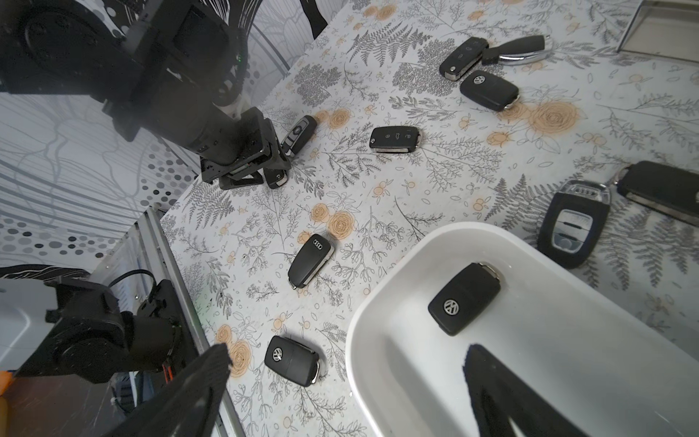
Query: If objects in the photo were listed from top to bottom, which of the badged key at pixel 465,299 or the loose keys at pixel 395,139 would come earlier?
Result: The loose keys
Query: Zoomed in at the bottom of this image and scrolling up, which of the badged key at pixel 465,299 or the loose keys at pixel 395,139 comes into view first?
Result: The badged key
